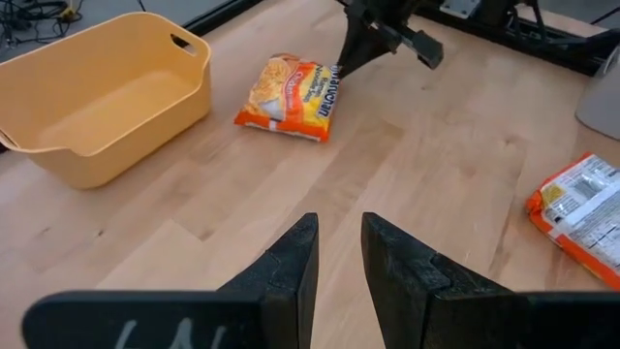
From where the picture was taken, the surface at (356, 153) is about 36.5 cm away.
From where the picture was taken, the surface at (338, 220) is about 31.3 cm away.
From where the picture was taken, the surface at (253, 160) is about 35.2 cm away.
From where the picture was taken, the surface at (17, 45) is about 185.0 cm away.
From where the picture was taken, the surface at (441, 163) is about 36.2 cm away.
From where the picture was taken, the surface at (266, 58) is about 46.3 cm away.
